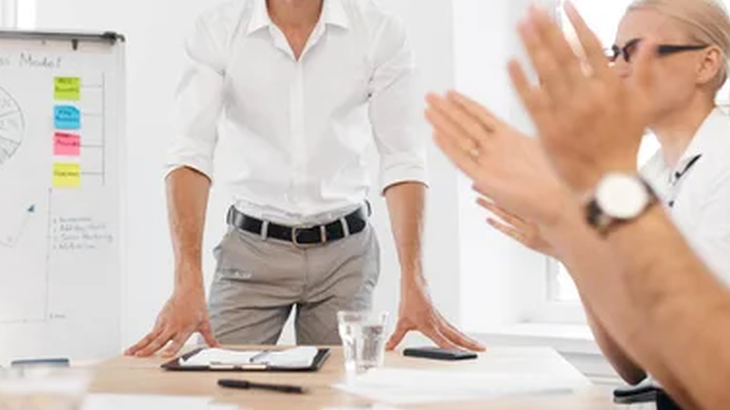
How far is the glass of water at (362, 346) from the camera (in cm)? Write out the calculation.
Edges: (361, 311), (361, 373)
True span across the view ≈ 9.1 cm
Apparent span = 373 - 311 = 62 px
Focal length ≈ 980 px
Distance from the camera = focal length · true span / apparent span = 980 · 9.1 / 62 = 143.8 cm
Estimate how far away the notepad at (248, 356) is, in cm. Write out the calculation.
Edges: (177, 358), (318, 357)
True span across the view ≈ 22.4 cm
Apparent span = √((318 - 177)² + (358 - 357)²) = 141 px
Distance from the camera = focal length · true span / apparent span = 980 · 22.4 / 141 = 155.7 cm
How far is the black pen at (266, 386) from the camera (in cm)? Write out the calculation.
Edges: (217, 382), (306, 390)
True span across the view ≈ 11.8 cm
Apparent span = √((306 - 217)² + (390 - 382)²) = 89 px
Distance from the camera = focal length · true span / apparent span = 980 · 11.8 / 89 = 129.9 cm
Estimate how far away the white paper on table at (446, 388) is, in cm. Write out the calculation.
Edges: (336, 386), (587, 385)
True span across the view ≈ 33.8 cm
Apparent span = √((587 - 336)² + (386 - 385)²) = 251 px
Distance from the camera = focal length · true span / apparent span = 980 · 33.8 / 251 = 132.0 cm
